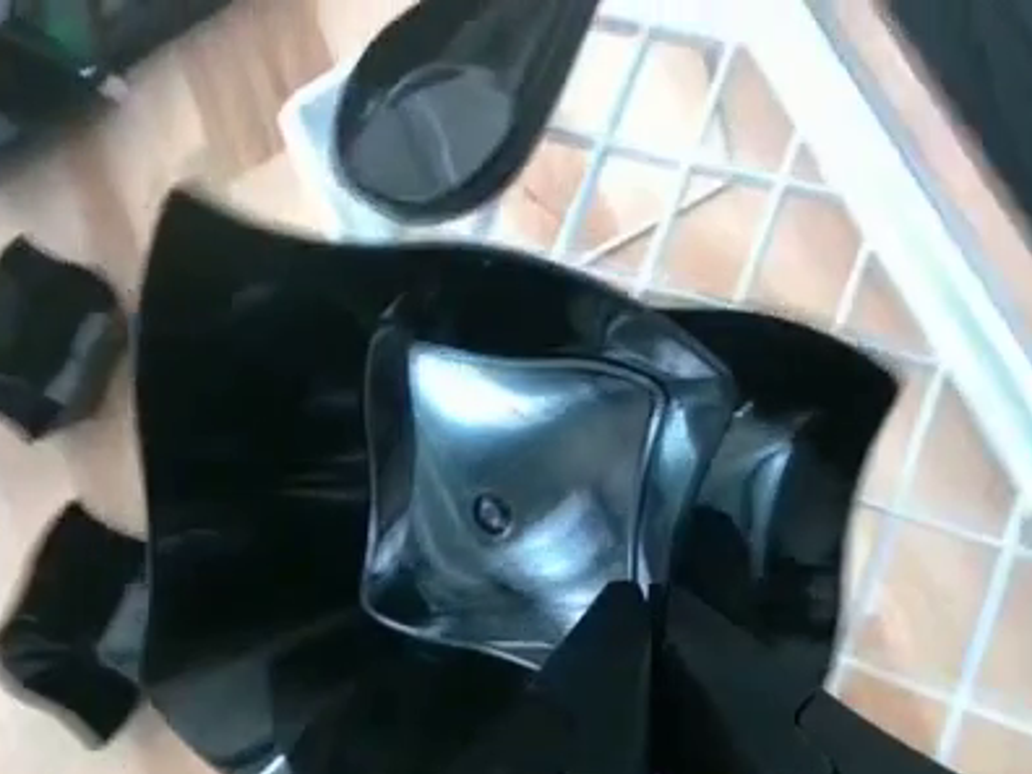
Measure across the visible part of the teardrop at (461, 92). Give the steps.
True size: about 5.3 cm
Edges: (366, 49), (544, 131)
Size in the image = sqrt((544 - 366)^2 + (131 - 49)^2) = 196 px
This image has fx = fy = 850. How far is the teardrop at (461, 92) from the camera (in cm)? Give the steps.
Depth = focal length * true size / size in the image = 850 * 5.3 / 196 = 23.0 cm
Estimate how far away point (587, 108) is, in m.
0.411
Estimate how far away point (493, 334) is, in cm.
12.8
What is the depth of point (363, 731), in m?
0.132
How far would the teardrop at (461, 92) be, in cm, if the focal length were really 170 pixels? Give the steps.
Depth = focal length * true size / size in the image = 170 * 5.3 / 196 = 4.6 cm
